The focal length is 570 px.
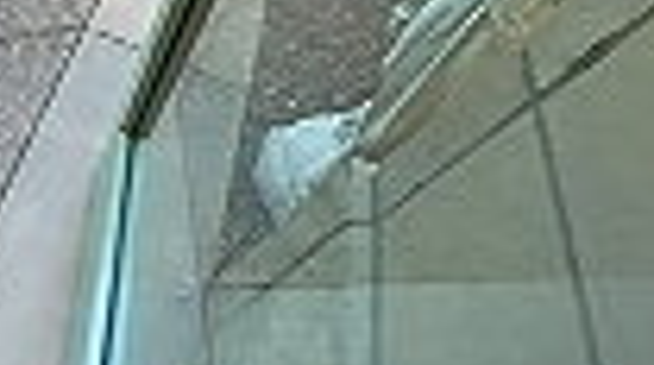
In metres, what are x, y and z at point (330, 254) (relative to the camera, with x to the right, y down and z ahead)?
(0.002, 0.040, 0.319)

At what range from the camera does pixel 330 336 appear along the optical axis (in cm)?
30.6

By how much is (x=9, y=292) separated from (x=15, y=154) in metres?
0.240

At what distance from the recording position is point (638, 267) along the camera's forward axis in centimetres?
15.2

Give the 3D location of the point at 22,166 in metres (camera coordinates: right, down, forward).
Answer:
(-0.533, -0.029, 1.012)

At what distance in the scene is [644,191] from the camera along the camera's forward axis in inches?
6.19

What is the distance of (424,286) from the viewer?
0.232 m

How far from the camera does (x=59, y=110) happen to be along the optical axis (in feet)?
3.388

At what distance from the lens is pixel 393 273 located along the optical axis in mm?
254

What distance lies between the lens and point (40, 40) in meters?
1.063

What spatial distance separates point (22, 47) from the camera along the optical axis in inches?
41.61

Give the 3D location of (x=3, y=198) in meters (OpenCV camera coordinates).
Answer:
(-0.570, 0.027, 1.023)

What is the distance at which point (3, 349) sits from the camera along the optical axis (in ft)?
3.153
